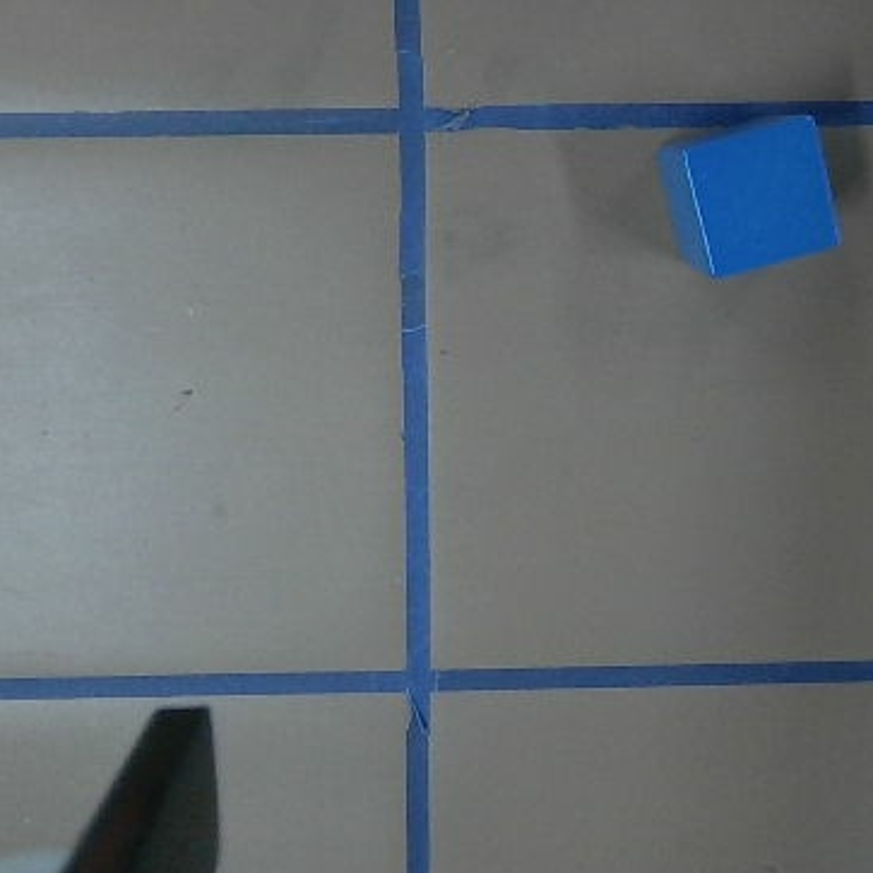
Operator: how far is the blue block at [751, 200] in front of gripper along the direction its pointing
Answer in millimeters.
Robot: 254 mm
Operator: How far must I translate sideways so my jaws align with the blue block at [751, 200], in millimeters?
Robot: Right 91 mm
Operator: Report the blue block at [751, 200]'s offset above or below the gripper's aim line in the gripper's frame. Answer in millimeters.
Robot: Up 74 mm
